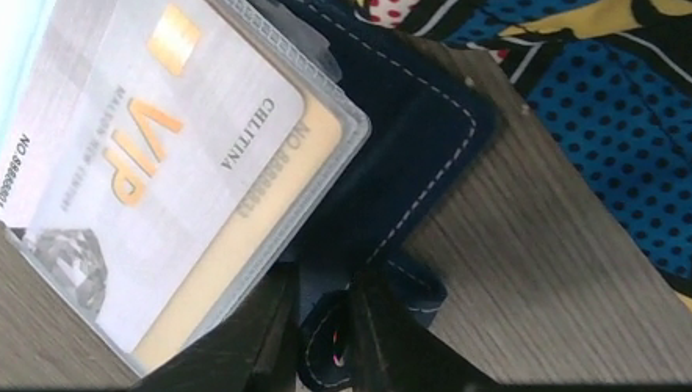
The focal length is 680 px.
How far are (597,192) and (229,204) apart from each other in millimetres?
70

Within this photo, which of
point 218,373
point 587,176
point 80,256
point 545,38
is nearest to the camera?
point 218,373

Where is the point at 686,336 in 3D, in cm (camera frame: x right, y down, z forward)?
(7.2, 3.0, 14.4)

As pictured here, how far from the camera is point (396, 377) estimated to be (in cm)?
8.3

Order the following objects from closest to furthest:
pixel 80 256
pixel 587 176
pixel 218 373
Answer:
pixel 218 373
pixel 587 176
pixel 80 256

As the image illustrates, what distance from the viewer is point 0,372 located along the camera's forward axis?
21.6cm

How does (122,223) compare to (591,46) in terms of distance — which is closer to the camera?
(591,46)

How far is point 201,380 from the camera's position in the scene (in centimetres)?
8.2

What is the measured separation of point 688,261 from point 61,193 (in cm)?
13.1

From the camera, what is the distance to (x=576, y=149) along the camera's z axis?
125 mm

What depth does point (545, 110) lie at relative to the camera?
0.12m

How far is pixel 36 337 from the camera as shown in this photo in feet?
0.66

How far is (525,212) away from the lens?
139mm

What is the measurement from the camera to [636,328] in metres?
0.15

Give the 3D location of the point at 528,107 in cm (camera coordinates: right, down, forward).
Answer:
(3.4, -1.7, 12.8)

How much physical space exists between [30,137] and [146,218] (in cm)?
3.5

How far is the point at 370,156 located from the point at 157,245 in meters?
0.05

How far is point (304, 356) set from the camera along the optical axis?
13.6 cm

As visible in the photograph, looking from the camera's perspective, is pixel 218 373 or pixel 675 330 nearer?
pixel 218 373

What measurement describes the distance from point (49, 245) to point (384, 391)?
0.360 feet

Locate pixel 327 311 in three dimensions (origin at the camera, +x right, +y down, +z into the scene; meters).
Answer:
(-0.004, 0.024, 0.139)

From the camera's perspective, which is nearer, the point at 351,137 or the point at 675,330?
the point at 351,137

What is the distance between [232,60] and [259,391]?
0.202ft
